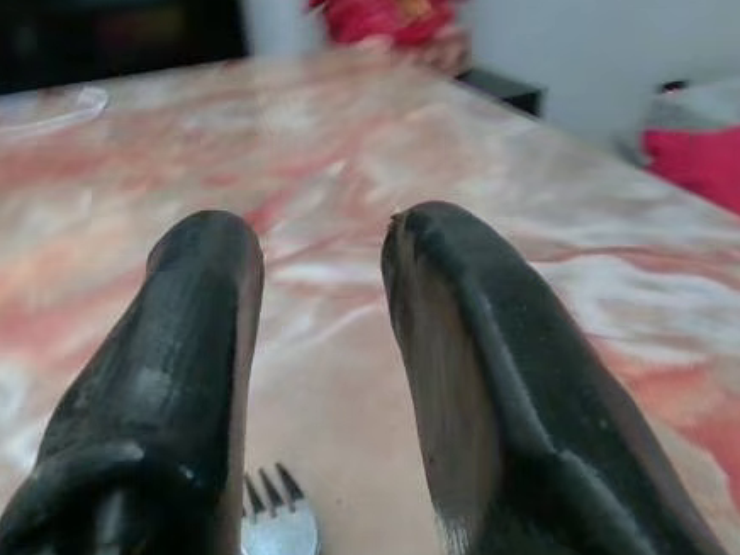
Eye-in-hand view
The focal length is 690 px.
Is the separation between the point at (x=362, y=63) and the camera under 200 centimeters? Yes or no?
Yes

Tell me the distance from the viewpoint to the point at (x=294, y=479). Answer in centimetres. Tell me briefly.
It's about 22.6 centimeters away.

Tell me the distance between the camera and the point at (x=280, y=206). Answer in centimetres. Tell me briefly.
44.0 centimeters from the camera.

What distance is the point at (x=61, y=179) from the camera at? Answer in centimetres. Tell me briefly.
Roughly 51.2 centimeters from the viewpoint.

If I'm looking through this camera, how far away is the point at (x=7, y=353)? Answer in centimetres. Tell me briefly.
I'd estimate 30.5 centimeters.

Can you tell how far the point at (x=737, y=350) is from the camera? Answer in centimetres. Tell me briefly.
Estimated at 29.3 centimeters.

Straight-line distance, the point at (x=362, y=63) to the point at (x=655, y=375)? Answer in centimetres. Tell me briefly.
It comes to 59.6 centimeters.

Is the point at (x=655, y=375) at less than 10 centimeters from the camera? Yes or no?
No

